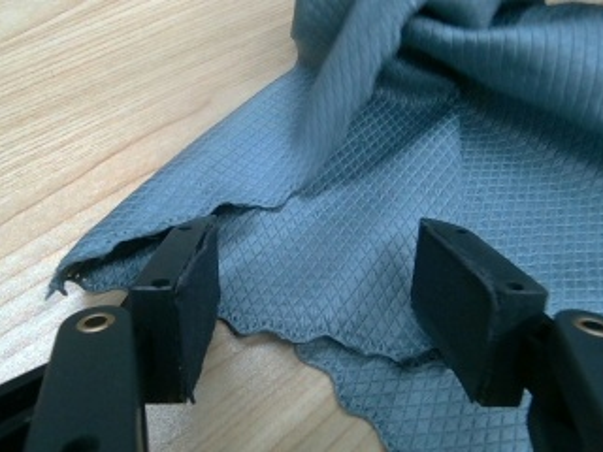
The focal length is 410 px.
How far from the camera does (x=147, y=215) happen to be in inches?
3.78

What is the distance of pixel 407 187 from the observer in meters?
0.110

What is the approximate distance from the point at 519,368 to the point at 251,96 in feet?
0.387

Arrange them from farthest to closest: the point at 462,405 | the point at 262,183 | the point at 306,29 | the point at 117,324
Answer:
the point at 306,29
the point at 262,183
the point at 462,405
the point at 117,324

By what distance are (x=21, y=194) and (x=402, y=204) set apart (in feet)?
0.367

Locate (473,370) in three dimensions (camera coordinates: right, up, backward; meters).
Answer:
(0.030, -0.025, -0.073)

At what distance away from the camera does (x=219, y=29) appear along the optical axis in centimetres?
16.8

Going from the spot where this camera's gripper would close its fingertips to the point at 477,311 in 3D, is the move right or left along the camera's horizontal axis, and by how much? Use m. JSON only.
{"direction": "right", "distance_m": 0.027}

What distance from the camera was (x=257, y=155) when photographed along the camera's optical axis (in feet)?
0.370

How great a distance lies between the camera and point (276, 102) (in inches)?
5.13

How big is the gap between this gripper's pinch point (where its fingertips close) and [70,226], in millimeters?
70

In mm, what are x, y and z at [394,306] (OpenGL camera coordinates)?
(21, -18, -94)

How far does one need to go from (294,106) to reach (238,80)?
0.036m

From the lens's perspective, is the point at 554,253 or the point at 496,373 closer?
the point at 496,373

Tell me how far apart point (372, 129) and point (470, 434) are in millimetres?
82

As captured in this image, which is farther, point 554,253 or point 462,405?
point 554,253

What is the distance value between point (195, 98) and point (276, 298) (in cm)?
8.6

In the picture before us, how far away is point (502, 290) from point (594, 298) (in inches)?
2.38

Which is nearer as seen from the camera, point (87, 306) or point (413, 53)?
point (87, 306)

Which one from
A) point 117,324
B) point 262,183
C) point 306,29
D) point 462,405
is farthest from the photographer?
point 306,29

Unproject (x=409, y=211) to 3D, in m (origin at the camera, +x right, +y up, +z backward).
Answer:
(0.027, 0.004, -0.106)

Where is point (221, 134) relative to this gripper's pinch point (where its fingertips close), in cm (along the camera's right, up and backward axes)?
(-2.6, 3.4, -0.3)

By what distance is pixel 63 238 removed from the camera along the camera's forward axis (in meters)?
0.112

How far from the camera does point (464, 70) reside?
14.0 centimetres

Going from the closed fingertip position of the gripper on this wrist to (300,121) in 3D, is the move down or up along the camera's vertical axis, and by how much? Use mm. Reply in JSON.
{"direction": "up", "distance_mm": 38}

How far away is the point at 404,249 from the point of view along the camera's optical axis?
10.1 cm

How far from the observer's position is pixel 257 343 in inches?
3.99
